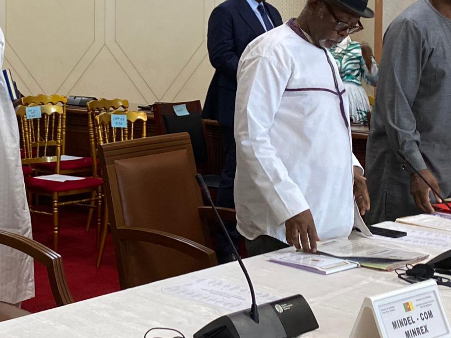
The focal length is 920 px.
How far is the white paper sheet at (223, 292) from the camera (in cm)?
211.5
